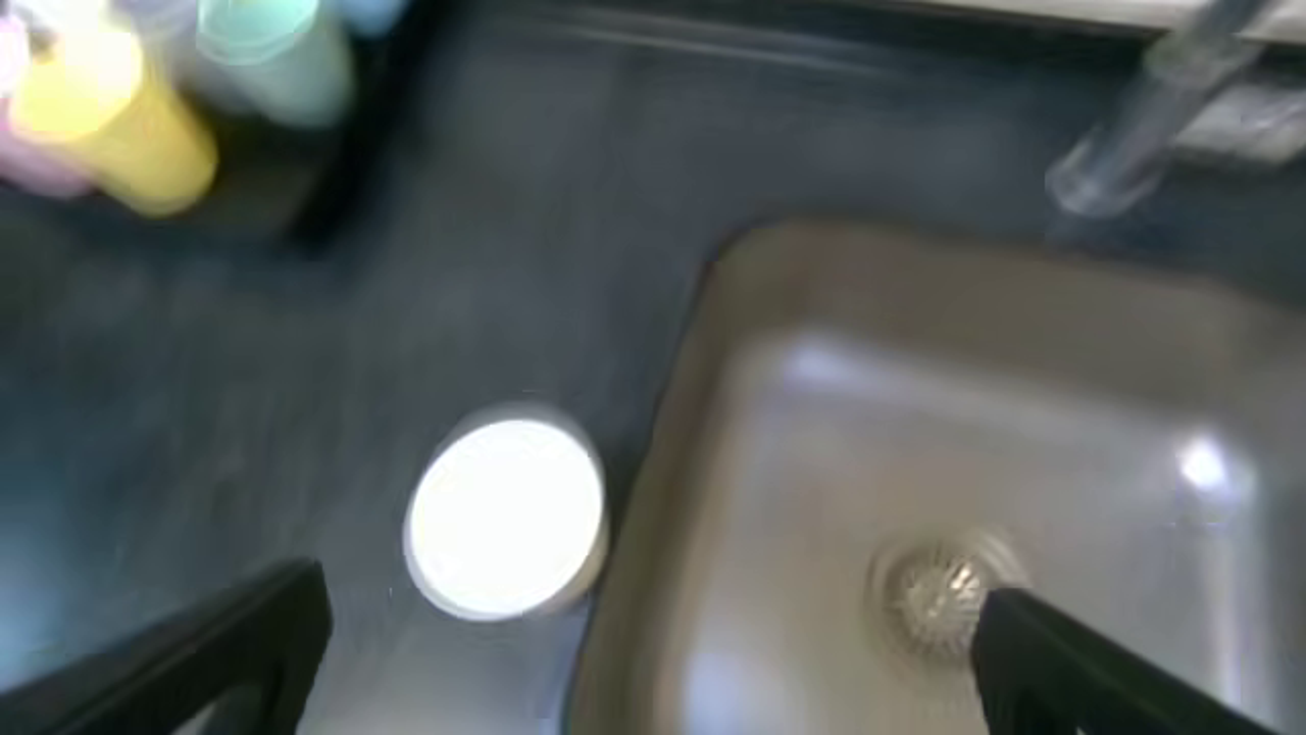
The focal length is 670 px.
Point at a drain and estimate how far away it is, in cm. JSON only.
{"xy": [933, 593], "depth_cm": 31.5}
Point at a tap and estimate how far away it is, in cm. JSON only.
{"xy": [1153, 115], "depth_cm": 34.4}
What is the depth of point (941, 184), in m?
0.400
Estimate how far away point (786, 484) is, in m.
0.342
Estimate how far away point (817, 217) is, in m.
0.400
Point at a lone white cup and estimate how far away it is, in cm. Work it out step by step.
Pixel: (507, 515)
Endpoints: (407, 513), (607, 513)
Span in pixels = 607 − 407 = 200 px
Real span ≈ 8.3 cm
Distance = focal length × real span ÷ span in pixels = 670 × 8.3 ÷ 200 = 27.8 cm
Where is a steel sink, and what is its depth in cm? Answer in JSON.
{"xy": [1062, 409], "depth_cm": 34.5}
